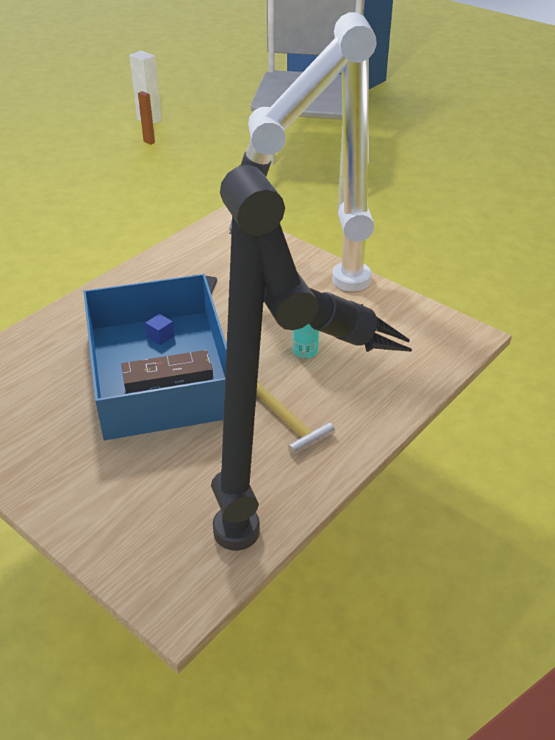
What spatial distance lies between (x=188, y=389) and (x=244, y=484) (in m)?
0.341

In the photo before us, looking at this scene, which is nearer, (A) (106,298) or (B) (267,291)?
(B) (267,291)

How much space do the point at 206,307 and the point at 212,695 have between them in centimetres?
95.2

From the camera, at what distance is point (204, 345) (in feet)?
6.518

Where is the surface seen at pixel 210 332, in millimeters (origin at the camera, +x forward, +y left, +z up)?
(2025, 168, 94)

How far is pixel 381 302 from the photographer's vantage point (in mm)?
2124

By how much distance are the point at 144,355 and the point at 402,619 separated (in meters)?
0.955

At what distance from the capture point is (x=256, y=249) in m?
1.126

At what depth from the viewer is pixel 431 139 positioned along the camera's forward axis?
4.178 m

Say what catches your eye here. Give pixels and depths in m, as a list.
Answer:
- box [167, 371]: 1.805 m

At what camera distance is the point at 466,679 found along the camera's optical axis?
6.473 ft

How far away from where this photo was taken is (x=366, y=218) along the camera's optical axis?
79.50 inches

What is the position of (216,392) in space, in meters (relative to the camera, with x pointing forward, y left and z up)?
(1.737, 0.132, -0.048)

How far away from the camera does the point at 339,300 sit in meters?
1.257

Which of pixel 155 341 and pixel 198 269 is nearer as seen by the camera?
pixel 155 341

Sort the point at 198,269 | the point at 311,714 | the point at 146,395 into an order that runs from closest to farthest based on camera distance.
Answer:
the point at 146,395
the point at 311,714
the point at 198,269

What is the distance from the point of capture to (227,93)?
15.167 ft

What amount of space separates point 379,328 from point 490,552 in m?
1.145
